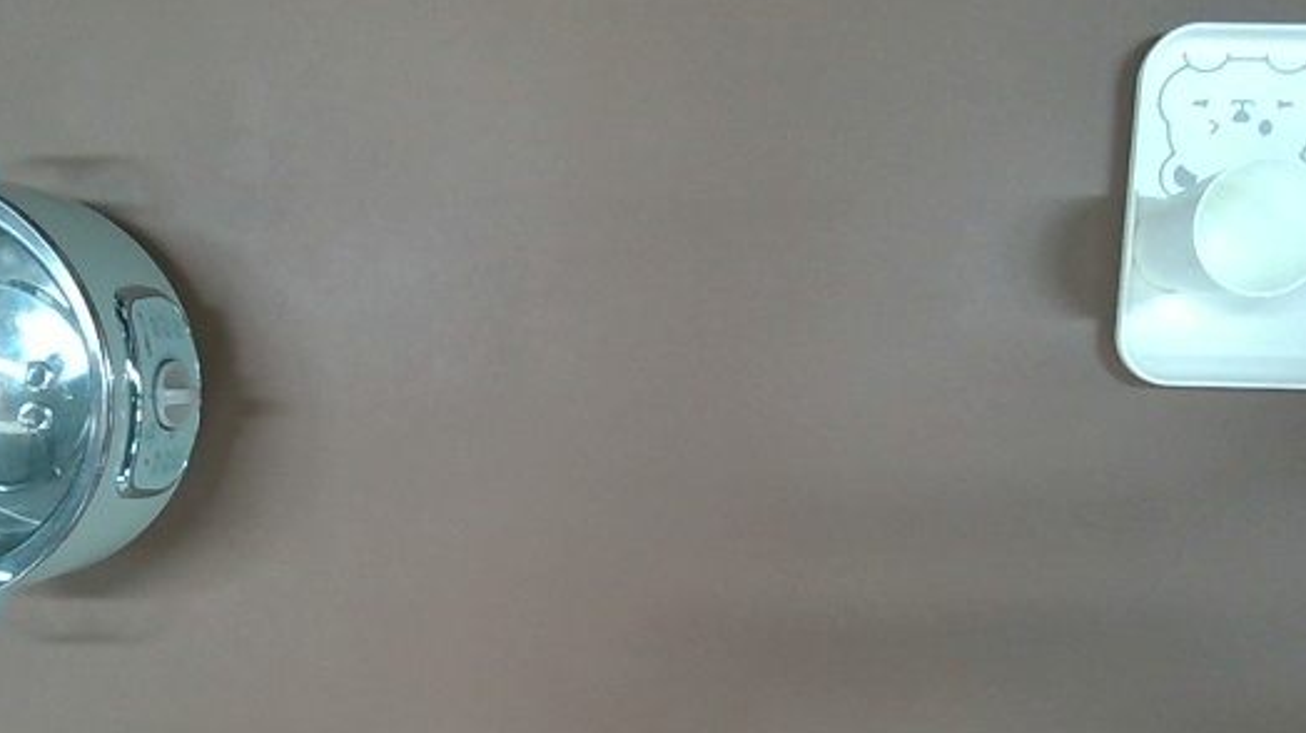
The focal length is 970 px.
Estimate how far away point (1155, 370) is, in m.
0.61
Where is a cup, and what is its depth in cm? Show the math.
Position in the image: (1249, 233)
Endpoints: (1236, 165), (1236, 295)
Apparent span = 295 - 165 = 130 px
Physical span ≈ 7.1 cm
Depth = focal length × physical span / apparent span = 970 × 7.1 / 130 = 53.0 cm
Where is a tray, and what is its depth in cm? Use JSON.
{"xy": [1232, 91], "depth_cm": 59.4}
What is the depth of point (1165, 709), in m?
0.64
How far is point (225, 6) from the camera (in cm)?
61.7
